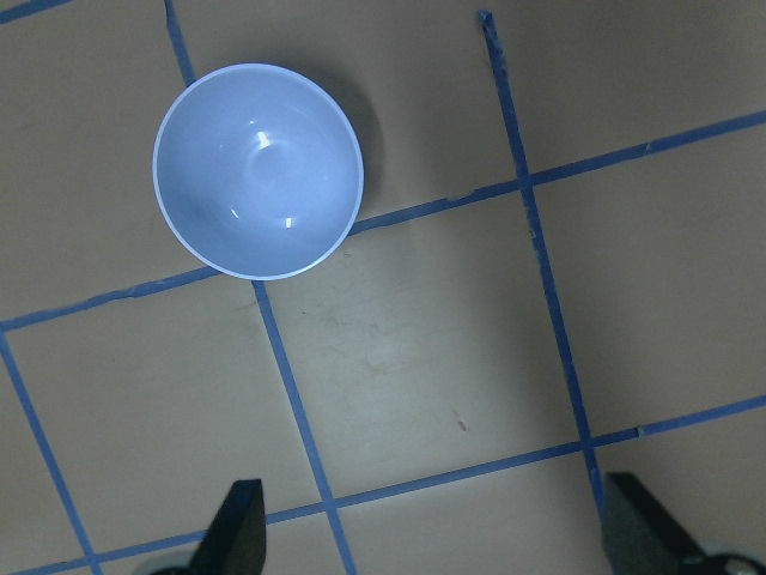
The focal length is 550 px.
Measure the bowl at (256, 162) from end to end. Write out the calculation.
Actual size ≈ 15.0 cm
Endpoints: (258, 64), (258, 279)
Apparent size = 279 - 64 = 215 px
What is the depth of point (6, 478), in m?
0.520
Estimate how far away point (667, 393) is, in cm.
48.7
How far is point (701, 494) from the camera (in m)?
0.503
